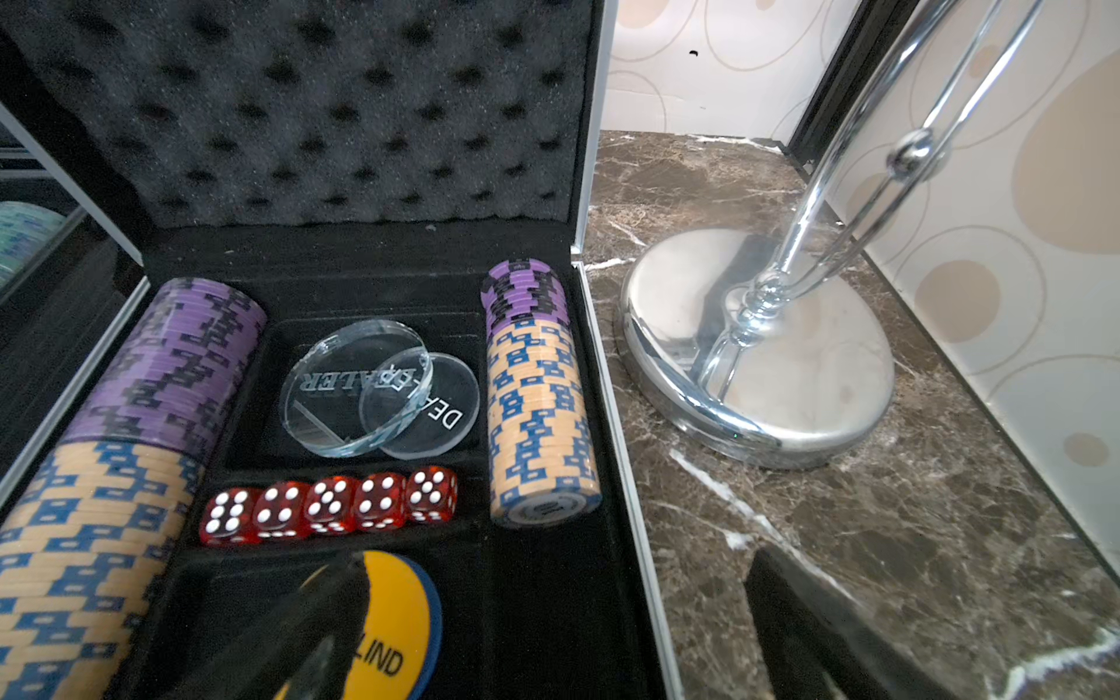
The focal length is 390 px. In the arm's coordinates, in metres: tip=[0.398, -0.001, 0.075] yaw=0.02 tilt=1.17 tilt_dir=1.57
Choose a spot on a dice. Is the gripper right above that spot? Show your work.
Dice: at (433, 485)
Spot straight below the gripper: (548, 610)
Offset right in the image ≈ -0.044 m
Offset up in the image ≈ 0.035 m
Image right, in the arm's axes = (cos(yaw), sin(yaw)) = (cos(0.02), sin(0.02)) = (1.000, 0.020)
Image up, in the arm's axes = (-sin(yaw), cos(yaw)) = (-0.020, 1.000)
Move = offset right · image right + offset up · image up = -0.044 · (1.000, 0.020) + 0.035 · (-0.020, 1.000) = (-0.045, 0.034) m
New position = tip + move = (0.398, -0.001) + (-0.045, 0.034) = (0.353, 0.033) m
Length of the move = √((-0.045)² + 0.034²) = 0.056 m
Lined up (within 0.02 m)? 0.056 ≥ 0.02, so no
